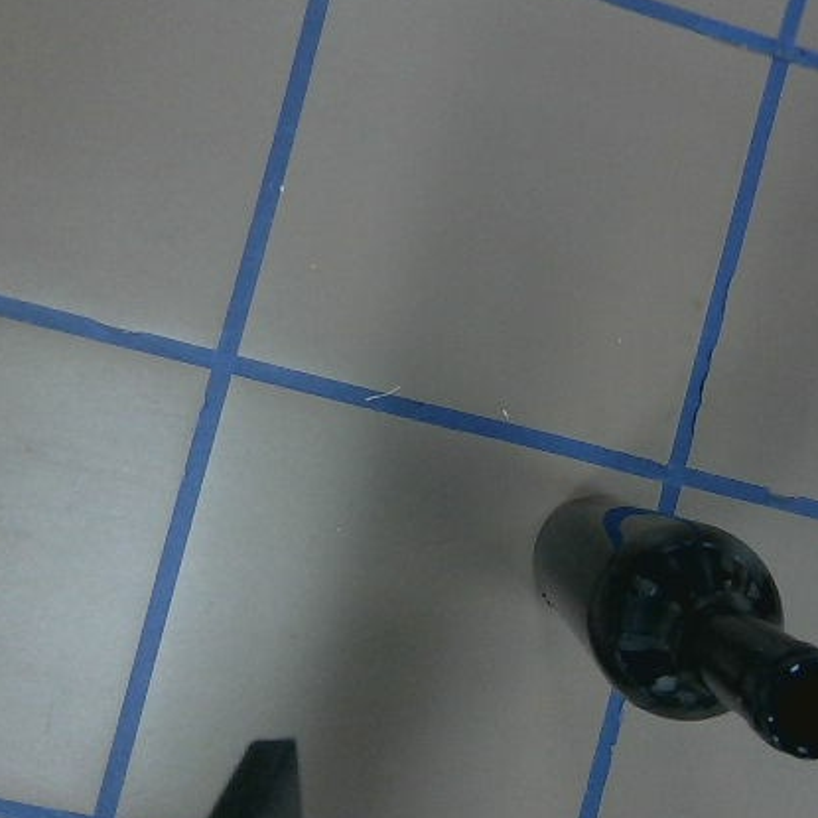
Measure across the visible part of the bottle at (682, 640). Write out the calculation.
True size ≈ 6.9 cm
Opposite edges: (620, 691), (768, 572)
Size in pixels = √((768 − 620)² + (691 − 572)²) = 190 px
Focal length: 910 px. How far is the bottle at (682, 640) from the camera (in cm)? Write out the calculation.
Depth = focal length × true size / size in pixels = 910 × 6.9 / 190 = 33.0 cm
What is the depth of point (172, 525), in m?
0.46
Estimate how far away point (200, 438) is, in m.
0.46
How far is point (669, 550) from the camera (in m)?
0.33
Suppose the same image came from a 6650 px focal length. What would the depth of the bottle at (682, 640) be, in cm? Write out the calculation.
Depth = focal length × true size / size in pixels = 6650 × 6.9 / 190 = 241.5 cm
